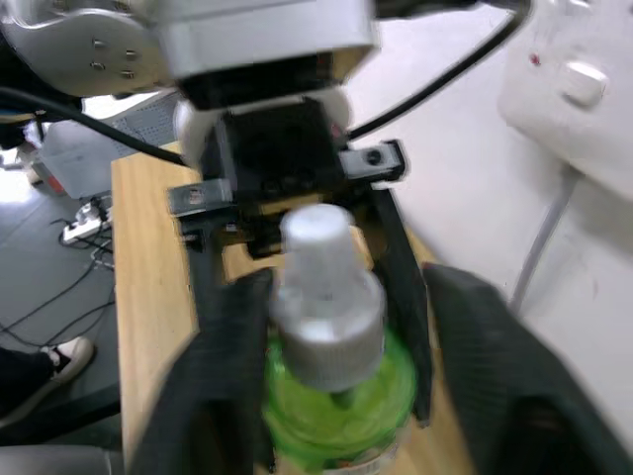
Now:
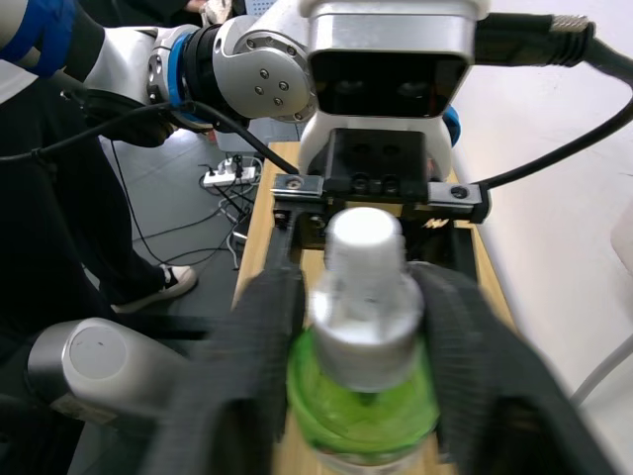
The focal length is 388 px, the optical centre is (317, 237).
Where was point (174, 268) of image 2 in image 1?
[61, 346]
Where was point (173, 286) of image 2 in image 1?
[66, 366]
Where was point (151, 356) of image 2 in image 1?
[31, 473]
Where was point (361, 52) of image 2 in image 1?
moved
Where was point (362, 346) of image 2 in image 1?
moved
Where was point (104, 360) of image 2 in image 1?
out of view
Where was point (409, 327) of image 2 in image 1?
moved
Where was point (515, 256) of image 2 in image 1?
[407, 190]
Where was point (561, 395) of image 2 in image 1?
on the gripper
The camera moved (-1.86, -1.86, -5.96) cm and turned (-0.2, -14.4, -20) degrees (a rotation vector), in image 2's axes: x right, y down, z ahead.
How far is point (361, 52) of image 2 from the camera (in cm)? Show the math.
Match in image 1: it moved, so can't triangulate
Depth by eye ≈ 9.4 cm
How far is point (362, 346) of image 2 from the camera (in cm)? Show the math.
Match in image 1: it moved, so can't triangulate
Depth by eye ≈ 8.3 cm
